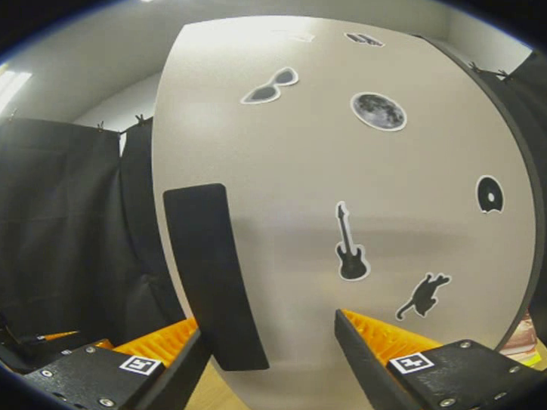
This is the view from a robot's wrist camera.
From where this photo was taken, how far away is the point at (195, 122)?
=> Close to 155 millimetres.
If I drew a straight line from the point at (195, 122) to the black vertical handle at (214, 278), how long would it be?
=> It's about 128 millimetres.
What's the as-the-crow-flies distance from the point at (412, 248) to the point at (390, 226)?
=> Straight line: 25 millimetres.
